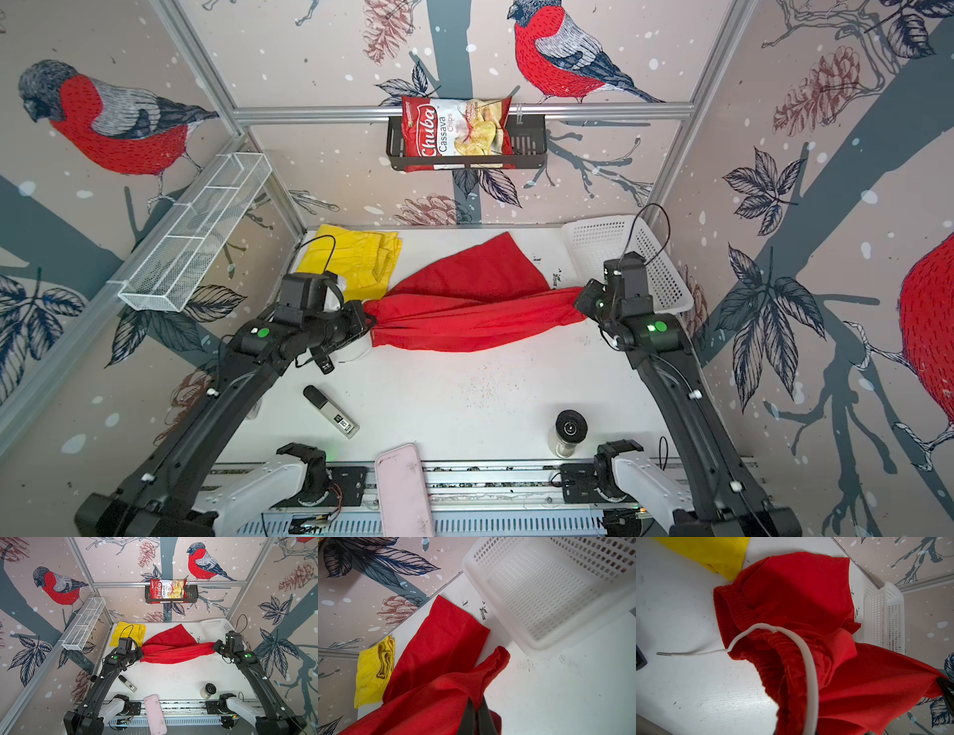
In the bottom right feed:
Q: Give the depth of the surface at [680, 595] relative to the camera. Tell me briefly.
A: In this image, the depth of the surface at [680, 595] is roughly 20.0 cm.
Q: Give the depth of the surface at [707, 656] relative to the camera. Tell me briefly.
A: In this image, the depth of the surface at [707, 656] is roughly 21.9 cm.
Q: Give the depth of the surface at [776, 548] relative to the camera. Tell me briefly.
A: In this image, the depth of the surface at [776, 548] is roughly 30.9 cm.
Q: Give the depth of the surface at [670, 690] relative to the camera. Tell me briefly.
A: In this image, the depth of the surface at [670, 690] is roughly 19.0 cm.
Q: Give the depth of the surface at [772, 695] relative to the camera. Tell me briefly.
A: In this image, the depth of the surface at [772, 695] is roughly 9.8 cm.
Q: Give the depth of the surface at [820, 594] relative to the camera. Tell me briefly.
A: In this image, the depth of the surface at [820, 594] is roughly 38.3 cm.
